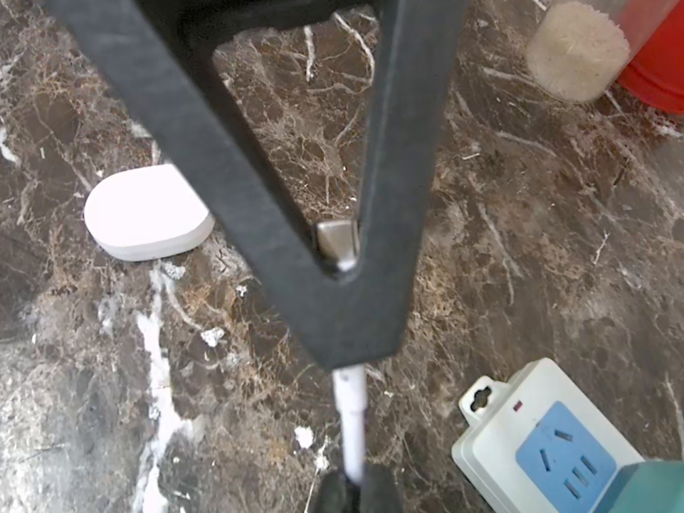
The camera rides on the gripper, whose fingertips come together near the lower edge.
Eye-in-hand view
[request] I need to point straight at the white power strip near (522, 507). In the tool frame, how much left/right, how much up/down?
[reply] Right 0.066 m, down 0.096 m
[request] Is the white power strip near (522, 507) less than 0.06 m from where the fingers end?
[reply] No
